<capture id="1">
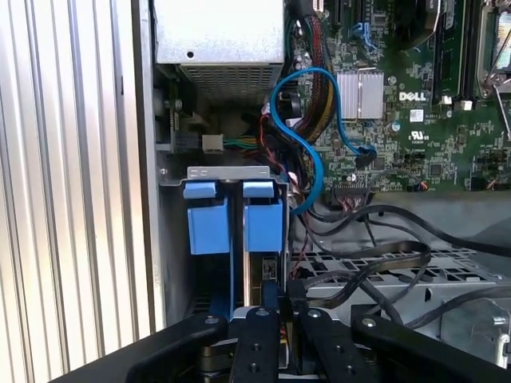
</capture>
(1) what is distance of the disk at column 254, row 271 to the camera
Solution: 18.2 cm
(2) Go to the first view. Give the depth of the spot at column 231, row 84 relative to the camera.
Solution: 19.7 cm
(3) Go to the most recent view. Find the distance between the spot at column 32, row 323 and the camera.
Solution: 33.8 cm
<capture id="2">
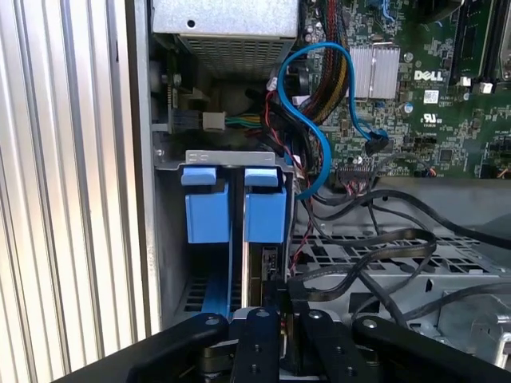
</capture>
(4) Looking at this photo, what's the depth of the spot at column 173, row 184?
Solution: 17.2 cm
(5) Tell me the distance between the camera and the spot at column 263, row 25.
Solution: 13.4 cm
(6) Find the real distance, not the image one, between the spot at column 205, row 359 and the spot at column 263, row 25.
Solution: 13.1 cm
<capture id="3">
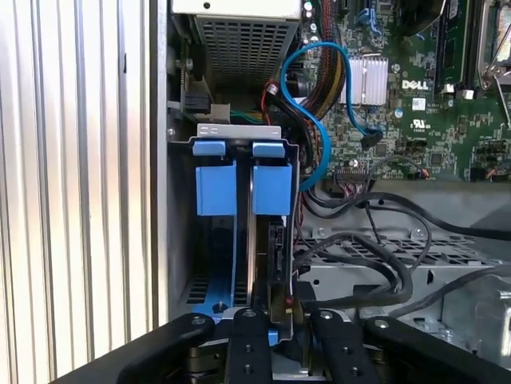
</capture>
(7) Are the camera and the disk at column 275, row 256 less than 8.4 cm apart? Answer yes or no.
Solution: no
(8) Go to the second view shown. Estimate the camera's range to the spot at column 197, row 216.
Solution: 16.1 cm
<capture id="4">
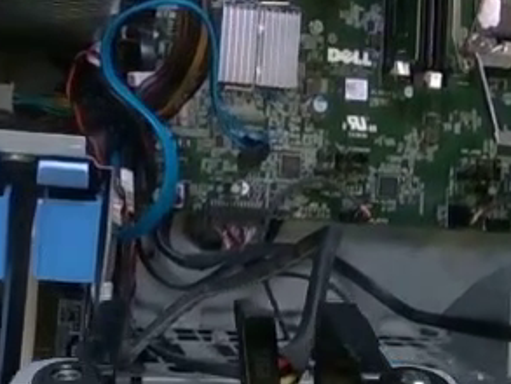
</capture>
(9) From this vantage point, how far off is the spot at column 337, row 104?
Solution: 38.9 cm
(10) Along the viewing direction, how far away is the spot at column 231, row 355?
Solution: 33.3 cm
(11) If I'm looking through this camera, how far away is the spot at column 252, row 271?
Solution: 37.6 cm
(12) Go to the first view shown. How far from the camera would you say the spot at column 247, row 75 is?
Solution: 17.4 cm
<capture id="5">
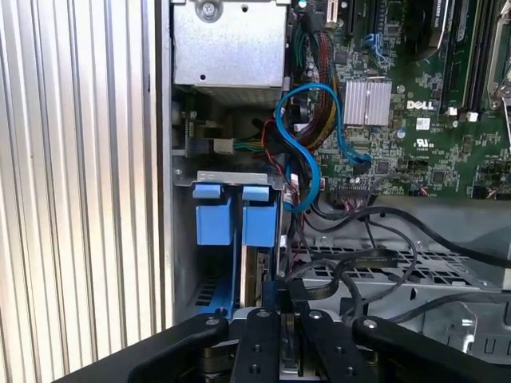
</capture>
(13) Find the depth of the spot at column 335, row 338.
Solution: 9.7 cm
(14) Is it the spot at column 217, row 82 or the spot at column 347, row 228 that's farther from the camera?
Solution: the spot at column 347, row 228
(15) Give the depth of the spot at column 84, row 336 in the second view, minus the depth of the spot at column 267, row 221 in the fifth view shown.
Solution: 15.2 cm
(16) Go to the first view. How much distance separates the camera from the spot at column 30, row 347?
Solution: 34.1 cm
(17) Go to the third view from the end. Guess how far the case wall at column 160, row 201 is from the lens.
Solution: 15.6 cm
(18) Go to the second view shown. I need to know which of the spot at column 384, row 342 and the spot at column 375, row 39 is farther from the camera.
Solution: the spot at column 375, row 39
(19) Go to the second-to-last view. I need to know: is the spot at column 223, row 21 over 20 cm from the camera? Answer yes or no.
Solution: yes
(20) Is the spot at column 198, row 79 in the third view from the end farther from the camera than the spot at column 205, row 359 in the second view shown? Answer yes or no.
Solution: yes
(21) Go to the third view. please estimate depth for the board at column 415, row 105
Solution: 30.3 cm
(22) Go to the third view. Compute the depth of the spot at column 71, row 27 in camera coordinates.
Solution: 30.0 cm
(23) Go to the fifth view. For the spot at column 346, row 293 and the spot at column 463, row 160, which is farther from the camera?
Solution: the spot at column 463, row 160
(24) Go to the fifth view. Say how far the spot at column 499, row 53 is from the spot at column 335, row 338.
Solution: 33.8 cm
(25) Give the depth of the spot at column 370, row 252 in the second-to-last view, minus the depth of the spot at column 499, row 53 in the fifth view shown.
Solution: 11.7 cm
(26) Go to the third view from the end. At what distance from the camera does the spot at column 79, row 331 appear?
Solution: 33.2 cm
